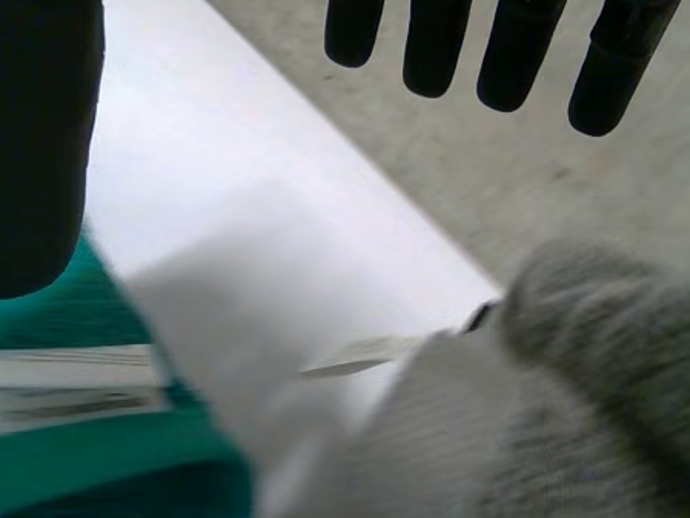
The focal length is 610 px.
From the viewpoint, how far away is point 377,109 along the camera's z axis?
58.0cm

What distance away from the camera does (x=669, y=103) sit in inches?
19.89

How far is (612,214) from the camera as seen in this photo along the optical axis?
547 millimetres

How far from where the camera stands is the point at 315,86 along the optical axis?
565mm

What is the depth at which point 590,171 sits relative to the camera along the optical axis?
543mm

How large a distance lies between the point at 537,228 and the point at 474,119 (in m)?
0.118

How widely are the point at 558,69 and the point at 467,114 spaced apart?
3.41 inches

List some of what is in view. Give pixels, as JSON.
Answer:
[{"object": "white label", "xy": [63, 380]}]

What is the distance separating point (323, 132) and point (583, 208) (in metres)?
0.247

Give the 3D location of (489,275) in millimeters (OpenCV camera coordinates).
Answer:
(139, 16, 583)

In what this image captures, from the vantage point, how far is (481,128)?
56.4cm

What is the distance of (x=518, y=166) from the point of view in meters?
0.563

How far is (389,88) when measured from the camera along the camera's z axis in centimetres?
56.9

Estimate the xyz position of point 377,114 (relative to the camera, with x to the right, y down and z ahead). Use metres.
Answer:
(0.031, -0.139, 0.581)

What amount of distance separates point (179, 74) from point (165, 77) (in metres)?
0.014
